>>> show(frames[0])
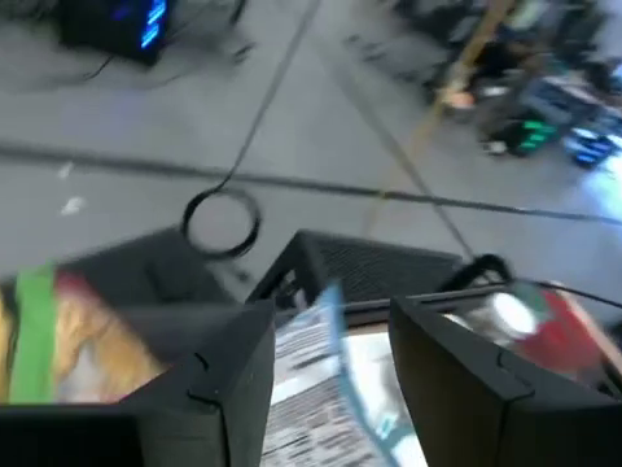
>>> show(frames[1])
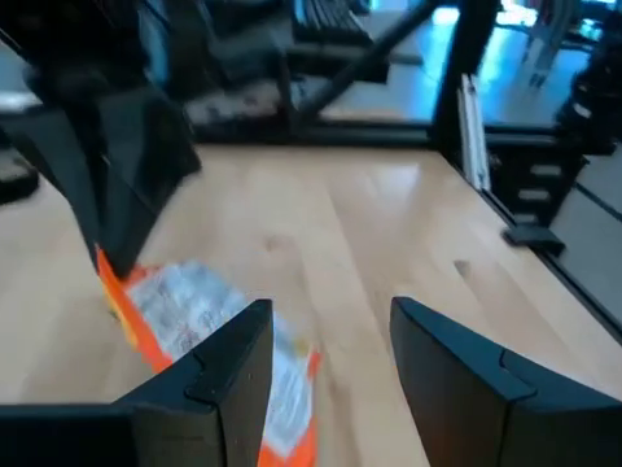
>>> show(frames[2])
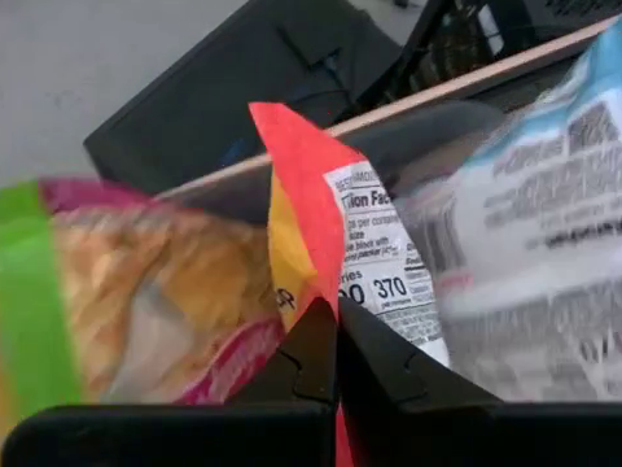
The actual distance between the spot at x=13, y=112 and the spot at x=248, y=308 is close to 1.3 m.
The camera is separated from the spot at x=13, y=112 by 1.1 m.
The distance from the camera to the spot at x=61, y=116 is 1.1 m.
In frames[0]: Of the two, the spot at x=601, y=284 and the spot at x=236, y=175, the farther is the spot at x=601, y=284.
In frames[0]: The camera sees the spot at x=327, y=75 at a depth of 3.4 m.
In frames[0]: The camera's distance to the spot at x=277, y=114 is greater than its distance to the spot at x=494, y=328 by 2.2 m.
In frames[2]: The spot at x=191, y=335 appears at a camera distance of 0.1 m.
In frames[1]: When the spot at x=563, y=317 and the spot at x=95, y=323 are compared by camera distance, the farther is the spot at x=563, y=317.
